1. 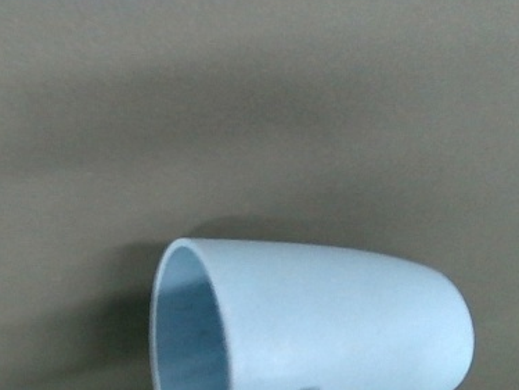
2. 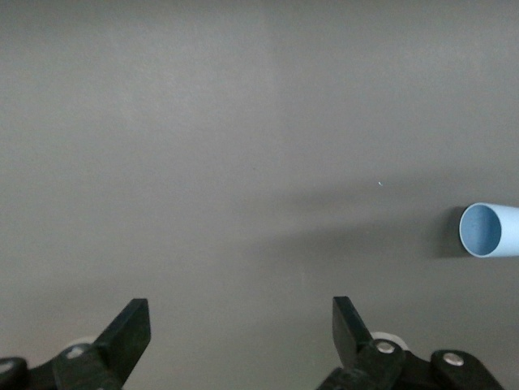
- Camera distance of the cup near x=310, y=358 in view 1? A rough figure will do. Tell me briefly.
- The cup near x=310, y=358 in view 1 sits about 0.15 m away.
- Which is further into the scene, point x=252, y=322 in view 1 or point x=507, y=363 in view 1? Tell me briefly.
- Point x=507, y=363 in view 1, it's more distant.
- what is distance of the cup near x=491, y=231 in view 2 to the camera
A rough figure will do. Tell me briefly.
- Approximately 0.45 m.
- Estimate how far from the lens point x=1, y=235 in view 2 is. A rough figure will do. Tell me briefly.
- Point x=1, y=235 in view 2 sits about 0.47 m away.
